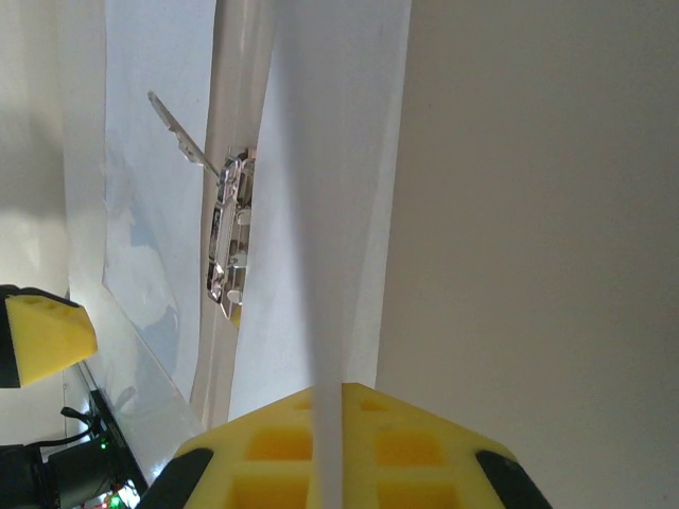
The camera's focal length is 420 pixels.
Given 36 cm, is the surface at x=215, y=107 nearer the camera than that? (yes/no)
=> yes
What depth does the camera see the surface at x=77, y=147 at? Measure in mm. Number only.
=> 482
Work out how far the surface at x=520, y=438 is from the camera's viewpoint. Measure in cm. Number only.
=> 12
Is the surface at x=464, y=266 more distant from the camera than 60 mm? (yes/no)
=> yes
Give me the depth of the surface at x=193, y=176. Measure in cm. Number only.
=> 26
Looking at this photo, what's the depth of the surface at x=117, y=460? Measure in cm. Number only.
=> 46
